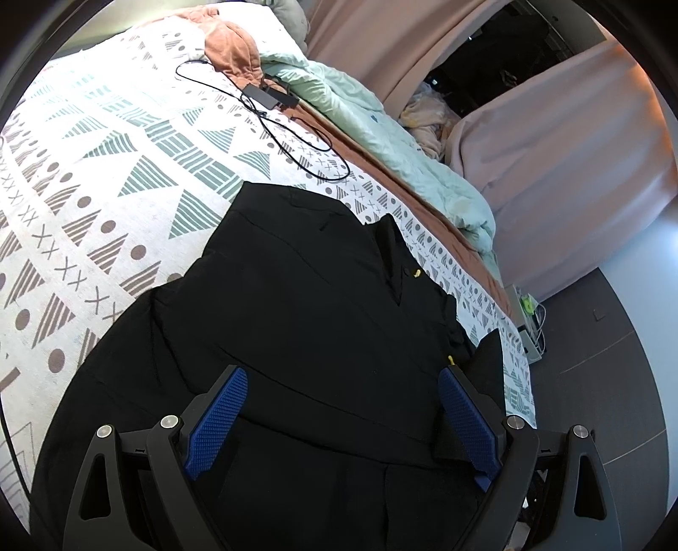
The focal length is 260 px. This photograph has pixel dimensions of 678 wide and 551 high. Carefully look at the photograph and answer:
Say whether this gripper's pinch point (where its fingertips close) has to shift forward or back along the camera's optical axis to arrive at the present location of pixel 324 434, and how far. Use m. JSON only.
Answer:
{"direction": "forward", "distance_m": 0.067}

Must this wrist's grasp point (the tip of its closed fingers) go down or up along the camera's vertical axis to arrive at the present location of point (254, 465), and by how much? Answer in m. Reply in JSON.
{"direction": "down", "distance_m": 0.088}

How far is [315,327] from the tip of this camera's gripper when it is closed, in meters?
0.123

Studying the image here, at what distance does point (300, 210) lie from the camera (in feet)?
1.073

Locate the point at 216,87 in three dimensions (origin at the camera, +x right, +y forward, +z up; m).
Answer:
(-0.254, 0.369, 0.427)

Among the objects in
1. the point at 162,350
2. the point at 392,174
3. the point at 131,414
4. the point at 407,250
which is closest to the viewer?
the point at 131,414

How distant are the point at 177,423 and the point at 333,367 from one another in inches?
7.26

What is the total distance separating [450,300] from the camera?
465 millimetres

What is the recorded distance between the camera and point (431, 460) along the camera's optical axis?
0.256 m

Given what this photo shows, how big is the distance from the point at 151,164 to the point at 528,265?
1.816m

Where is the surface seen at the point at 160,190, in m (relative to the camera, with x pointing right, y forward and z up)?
(-0.194, 0.218, 0.112)

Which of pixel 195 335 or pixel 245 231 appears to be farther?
pixel 245 231

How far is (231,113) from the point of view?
0.357 metres

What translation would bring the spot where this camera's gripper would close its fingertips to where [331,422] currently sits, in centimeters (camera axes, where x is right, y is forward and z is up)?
(-0.7, 7.8, -7.8)

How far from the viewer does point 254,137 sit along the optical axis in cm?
37.1

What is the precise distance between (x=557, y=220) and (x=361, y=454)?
1667mm

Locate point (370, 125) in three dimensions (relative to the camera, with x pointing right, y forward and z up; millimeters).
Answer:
(113, 799, 609)

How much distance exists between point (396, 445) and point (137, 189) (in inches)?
15.19

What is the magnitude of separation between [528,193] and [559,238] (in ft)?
1.277

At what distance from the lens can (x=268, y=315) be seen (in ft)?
0.731

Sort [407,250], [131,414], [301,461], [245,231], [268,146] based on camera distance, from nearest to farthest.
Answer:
[131,414] < [301,461] < [245,231] < [268,146] < [407,250]

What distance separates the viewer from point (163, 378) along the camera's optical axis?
14.3 centimetres

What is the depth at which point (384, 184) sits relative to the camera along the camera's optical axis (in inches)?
24.17

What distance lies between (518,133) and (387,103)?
0.693 metres

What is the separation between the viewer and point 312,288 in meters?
0.275

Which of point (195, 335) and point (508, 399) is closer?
point (195, 335)
